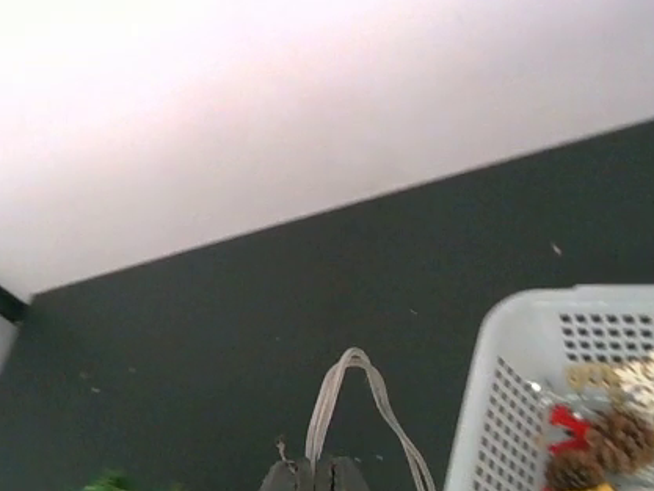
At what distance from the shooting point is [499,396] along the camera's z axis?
0.445 m

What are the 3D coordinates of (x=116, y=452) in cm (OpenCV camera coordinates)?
(-24.3, 24.0, 68.7)

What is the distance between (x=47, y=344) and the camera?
0.878 m

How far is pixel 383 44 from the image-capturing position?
23.78 inches

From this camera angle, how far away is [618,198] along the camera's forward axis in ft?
2.003

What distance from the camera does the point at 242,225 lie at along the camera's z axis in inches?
32.31

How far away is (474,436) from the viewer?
41.6 centimetres

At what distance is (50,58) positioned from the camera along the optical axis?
0.631 m

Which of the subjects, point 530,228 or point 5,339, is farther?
point 5,339

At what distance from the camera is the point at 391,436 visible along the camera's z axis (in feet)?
1.823

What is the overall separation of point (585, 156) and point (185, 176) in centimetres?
45.5

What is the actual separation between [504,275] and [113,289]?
22.05 inches

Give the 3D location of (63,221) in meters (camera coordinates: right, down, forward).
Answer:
(-0.366, -0.033, 0.836)

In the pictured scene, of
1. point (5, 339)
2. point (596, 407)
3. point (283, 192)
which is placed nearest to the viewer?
point (596, 407)

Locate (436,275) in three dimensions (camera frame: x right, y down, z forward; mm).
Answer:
(114, 32, 648)

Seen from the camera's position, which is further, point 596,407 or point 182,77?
point 182,77

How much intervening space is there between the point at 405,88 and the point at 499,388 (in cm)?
33.0

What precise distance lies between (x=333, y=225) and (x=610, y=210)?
1.016 feet

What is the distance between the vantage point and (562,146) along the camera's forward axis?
0.682m

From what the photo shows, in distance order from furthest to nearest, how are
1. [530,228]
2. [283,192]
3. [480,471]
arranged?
[283,192], [530,228], [480,471]

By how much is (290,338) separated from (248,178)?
0.674 ft

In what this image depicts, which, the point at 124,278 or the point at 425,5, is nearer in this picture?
the point at 425,5

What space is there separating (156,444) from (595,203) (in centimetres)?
52.9
